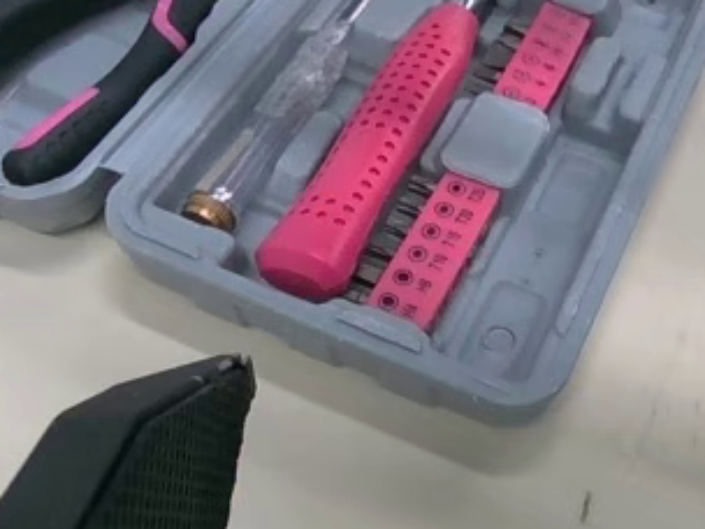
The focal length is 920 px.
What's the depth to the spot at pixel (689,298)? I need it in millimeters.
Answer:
227 millimeters
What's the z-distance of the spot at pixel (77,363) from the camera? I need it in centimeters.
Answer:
22.6 centimeters
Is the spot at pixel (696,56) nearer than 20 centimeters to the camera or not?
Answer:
no
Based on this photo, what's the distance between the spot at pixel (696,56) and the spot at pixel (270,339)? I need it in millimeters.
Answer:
147 millimeters
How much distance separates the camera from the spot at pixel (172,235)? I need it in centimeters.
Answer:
22.5 centimeters
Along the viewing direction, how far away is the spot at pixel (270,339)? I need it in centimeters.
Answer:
22.5 centimeters
